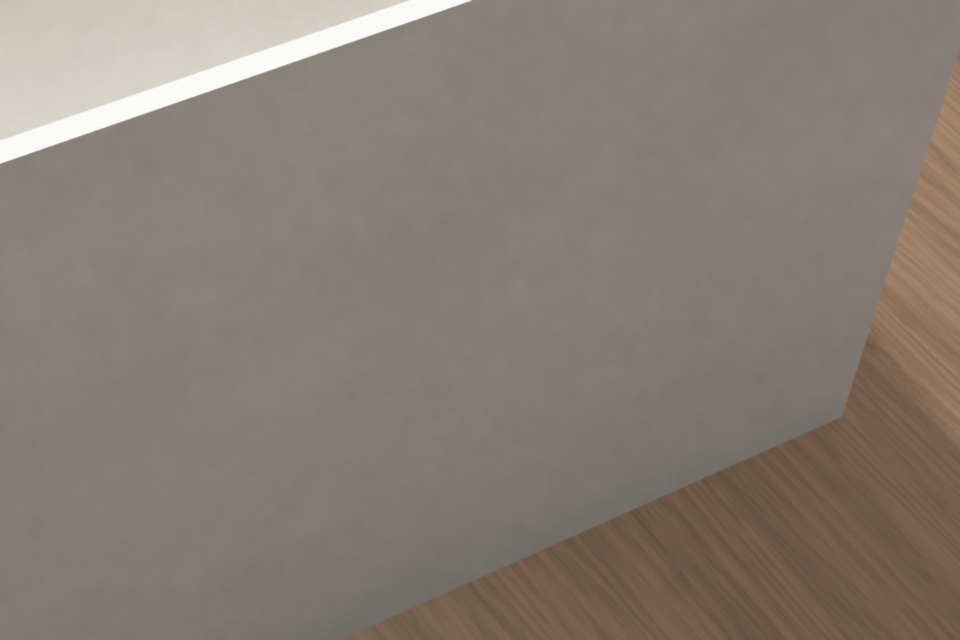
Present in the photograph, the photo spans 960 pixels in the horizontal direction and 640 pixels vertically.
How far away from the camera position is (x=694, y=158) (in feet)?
1.196

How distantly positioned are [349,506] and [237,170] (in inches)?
5.17

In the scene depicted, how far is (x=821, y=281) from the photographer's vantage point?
0.434 m

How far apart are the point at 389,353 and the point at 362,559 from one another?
0.283ft

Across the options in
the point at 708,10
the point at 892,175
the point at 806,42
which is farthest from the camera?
the point at 892,175

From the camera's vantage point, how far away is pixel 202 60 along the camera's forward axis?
587 mm

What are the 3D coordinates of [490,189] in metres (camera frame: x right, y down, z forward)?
(0.002, -0.026, 0.339)

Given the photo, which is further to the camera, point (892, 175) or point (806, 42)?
point (892, 175)

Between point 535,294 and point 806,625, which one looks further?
point 806,625

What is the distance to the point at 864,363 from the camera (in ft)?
1.694

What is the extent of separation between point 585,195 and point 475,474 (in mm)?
99

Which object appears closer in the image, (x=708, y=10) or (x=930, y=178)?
(x=708, y=10)

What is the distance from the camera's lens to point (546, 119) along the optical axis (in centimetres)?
33.1

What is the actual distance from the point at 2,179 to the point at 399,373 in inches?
4.76

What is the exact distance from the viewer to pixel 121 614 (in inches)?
15.71

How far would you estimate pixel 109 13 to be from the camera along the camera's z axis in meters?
0.600

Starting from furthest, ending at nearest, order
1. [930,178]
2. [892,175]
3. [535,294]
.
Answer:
[930,178] > [892,175] > [535,294]

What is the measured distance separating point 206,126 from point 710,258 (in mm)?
151

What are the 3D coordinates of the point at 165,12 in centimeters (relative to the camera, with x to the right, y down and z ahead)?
(-11.1, -10.9, 60.1)

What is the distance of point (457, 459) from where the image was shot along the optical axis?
1.368 ft

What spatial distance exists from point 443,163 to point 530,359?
83mm

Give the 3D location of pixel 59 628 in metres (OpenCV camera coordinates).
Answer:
(-0.097, 0.071, 0.391)

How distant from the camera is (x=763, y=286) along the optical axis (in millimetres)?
422
